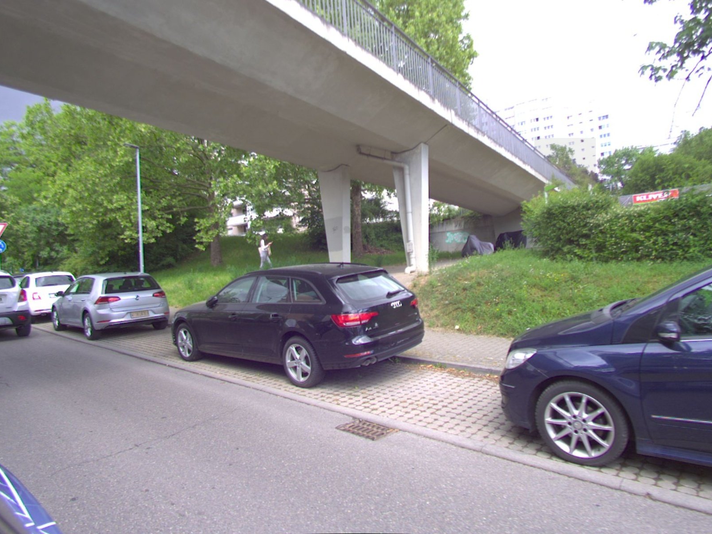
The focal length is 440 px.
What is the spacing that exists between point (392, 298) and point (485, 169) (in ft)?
44.2

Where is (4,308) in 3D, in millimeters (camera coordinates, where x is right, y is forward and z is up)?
(-7960, 10190, -908)

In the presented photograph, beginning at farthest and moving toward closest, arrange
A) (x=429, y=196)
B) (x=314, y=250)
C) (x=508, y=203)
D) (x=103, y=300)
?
(x=314, y=250), (x=508, y=203), (x=429, y=196), (x=103, y=300)

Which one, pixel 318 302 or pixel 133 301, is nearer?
pixel 318 302

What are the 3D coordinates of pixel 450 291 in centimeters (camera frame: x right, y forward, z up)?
(201, 944, -50)

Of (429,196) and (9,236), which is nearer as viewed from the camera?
(429,196)

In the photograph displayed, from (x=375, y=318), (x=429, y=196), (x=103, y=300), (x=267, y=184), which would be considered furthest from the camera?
(x=267, y=184)

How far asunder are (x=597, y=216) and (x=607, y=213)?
0.25 meters

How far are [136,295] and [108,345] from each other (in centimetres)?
134

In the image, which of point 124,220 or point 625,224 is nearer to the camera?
point 625,224

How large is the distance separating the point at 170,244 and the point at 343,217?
1855 cm

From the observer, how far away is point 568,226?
941 cm

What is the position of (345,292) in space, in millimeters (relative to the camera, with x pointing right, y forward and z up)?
(-122, 5339, -299)

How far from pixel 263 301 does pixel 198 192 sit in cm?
2813

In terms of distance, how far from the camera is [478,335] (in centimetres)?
770

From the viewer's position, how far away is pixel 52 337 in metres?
11.1

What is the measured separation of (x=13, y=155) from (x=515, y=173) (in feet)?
135

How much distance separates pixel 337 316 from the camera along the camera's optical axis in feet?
17.0

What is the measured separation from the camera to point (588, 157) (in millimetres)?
9171

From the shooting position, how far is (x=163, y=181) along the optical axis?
91.8ft

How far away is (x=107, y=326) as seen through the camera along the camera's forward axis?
9.82 metres

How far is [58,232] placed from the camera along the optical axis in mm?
29380

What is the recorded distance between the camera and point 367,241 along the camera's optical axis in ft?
104
